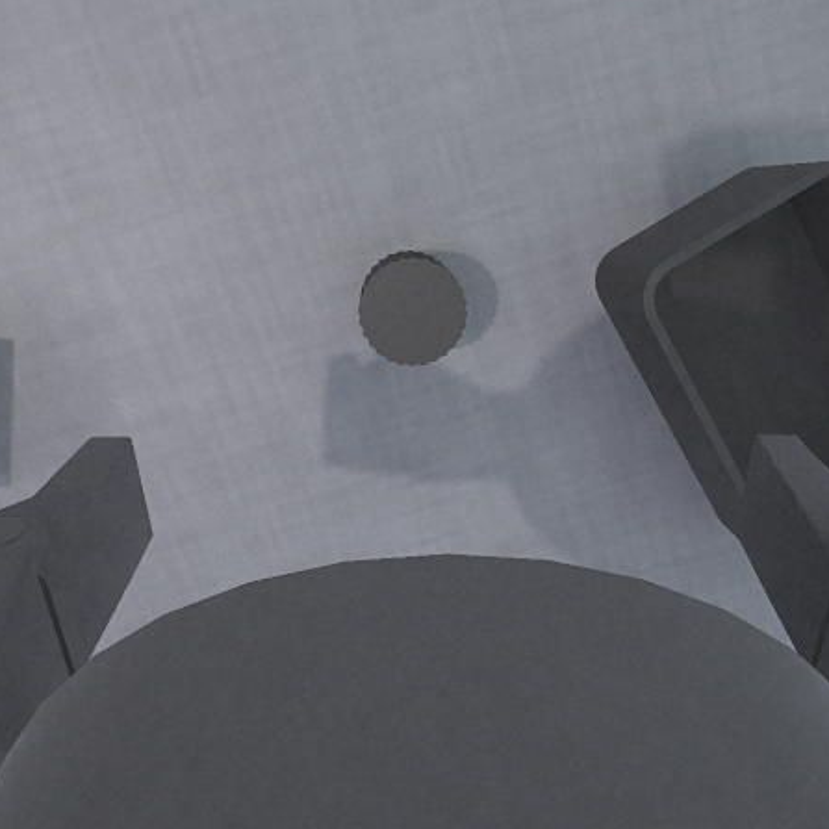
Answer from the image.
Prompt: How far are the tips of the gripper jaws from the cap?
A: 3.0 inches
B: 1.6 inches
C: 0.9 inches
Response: A

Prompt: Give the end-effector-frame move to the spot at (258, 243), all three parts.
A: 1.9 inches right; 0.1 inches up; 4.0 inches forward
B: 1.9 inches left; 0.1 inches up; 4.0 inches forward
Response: B

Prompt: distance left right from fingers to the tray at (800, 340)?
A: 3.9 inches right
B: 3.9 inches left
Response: A

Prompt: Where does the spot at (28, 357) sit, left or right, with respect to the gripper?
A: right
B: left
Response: B

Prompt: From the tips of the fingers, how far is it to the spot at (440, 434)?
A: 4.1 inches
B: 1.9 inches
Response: A

